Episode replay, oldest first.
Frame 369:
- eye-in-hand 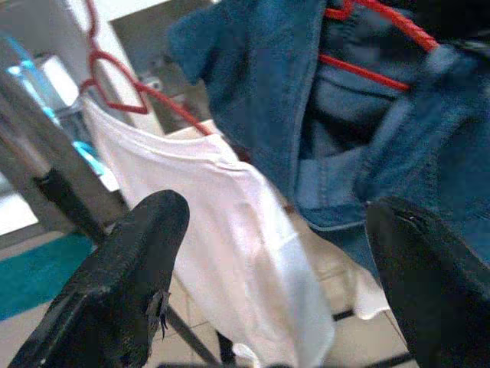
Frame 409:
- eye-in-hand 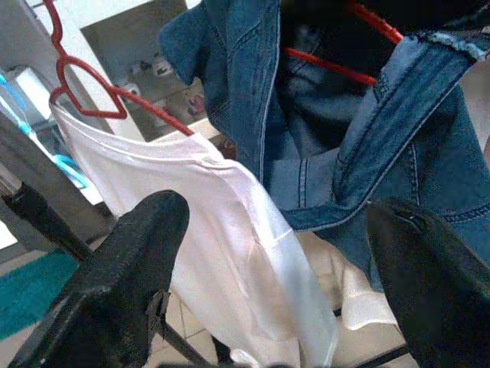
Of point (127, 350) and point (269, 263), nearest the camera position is point (127, 350).
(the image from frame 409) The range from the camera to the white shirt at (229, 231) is 26.9 cm.
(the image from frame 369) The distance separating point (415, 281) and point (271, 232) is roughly 18.1 cm.
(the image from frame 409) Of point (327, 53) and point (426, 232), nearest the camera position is point (426, 232).
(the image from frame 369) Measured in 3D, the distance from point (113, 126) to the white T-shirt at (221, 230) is 16.2 cm.
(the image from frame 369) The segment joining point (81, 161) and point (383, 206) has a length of 118.9 cm.
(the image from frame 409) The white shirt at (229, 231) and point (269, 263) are 4.4 cm apart.
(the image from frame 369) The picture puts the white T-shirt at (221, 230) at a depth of 31.0 cm.
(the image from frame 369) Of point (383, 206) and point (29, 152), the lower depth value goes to point (383, 206).
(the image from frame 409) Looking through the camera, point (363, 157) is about 24.0 cm away.
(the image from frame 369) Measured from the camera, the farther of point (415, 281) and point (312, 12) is point (312, 12).
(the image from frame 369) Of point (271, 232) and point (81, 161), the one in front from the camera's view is point (271, 232).
